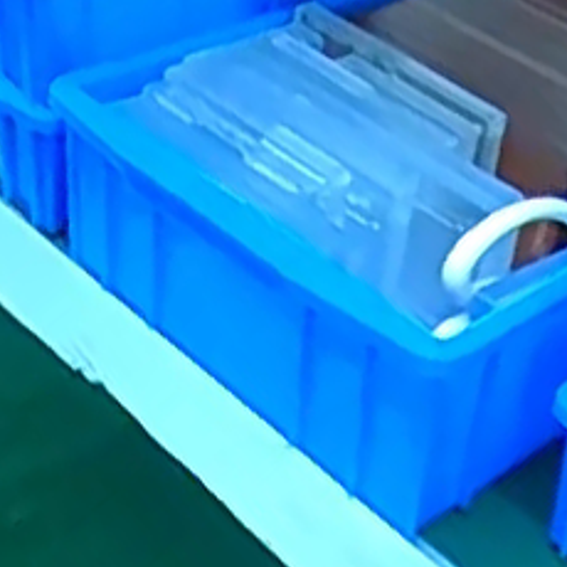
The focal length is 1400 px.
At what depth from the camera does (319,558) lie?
0.459 m

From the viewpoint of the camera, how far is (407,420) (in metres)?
0.437

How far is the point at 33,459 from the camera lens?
1.542 feet

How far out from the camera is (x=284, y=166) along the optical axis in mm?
505

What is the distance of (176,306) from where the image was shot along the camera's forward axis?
525mm

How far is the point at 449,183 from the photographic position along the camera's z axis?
50.9cm

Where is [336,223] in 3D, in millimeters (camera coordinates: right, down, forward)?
(19, -22, 499)

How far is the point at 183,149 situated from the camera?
20.07 inches

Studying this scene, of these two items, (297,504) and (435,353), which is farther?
(297,504)

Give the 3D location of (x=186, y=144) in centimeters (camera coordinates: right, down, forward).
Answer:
(-3.6, -5.1, 51.3)

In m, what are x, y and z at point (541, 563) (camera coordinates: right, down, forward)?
(0.081, 0.088, 0.460)

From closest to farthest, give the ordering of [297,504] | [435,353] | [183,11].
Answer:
[435,353]
[297,504]
[183,11]

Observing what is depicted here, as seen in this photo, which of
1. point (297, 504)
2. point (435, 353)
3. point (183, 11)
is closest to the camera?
point (435, 353)

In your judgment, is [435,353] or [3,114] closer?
[435,353]

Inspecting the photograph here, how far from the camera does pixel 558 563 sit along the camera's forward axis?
459mm

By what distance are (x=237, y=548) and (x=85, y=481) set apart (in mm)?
55

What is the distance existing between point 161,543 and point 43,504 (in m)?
0.040

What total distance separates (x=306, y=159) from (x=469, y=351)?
0.122 m

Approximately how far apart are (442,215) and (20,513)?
0.582 feet

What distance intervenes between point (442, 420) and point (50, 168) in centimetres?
21.0

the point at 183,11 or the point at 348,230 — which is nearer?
the point at 348,230

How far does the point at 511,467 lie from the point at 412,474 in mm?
53

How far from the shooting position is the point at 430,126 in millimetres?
524
